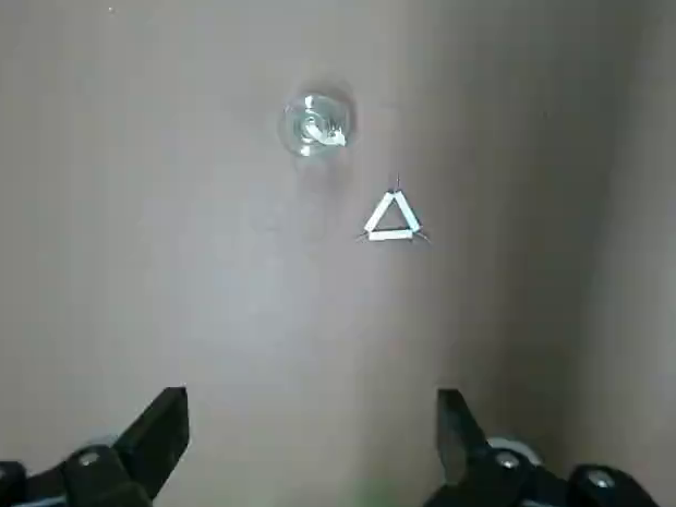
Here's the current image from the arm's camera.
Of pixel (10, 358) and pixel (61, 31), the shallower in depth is pixel (61, 31).
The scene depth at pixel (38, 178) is 0.550 m.
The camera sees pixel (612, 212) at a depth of 0.541 m.
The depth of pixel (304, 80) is 0.515 m.
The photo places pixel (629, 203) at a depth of 0.538 m.
